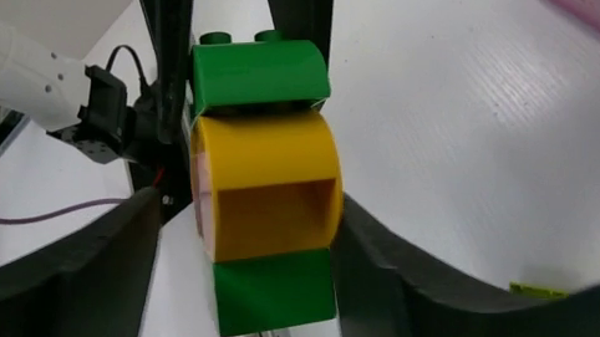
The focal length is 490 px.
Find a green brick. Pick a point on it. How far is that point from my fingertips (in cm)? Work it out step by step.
Where the fingertips would meet: at (241, 198), depth ≈ 14.9 cm
Green brick: at (276, 291), depth ≈ 12.6 cm
Ahead = object depth − fingertip depth = 12.6 − 14.9 = -2.3 cm
Right of the fingertips ≈ 1.0 cm
Down from the fingertips ≈ 2.1 cm
Total distance = √(ahead² + right² + down²) = √((-2.3)² + 1.0² + 2.1²) = 3.3 cm
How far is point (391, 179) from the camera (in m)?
0.400
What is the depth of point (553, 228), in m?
0.314
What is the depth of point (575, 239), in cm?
30.4
